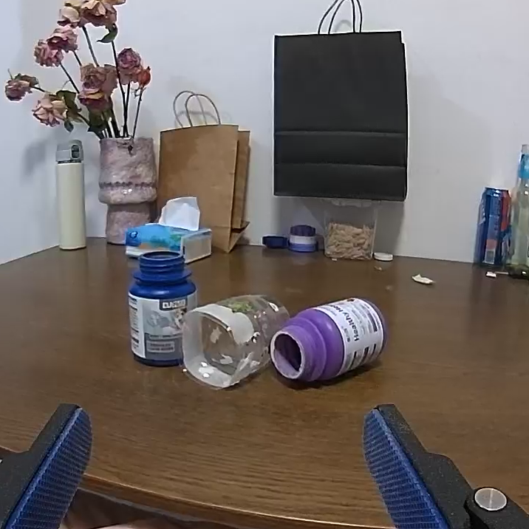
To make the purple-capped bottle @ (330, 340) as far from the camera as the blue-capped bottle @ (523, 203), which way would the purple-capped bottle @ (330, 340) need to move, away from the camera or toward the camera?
away from the camera
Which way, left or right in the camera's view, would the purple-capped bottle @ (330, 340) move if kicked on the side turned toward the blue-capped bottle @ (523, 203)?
left
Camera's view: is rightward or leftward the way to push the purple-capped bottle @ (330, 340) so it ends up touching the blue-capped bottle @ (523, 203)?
rightward
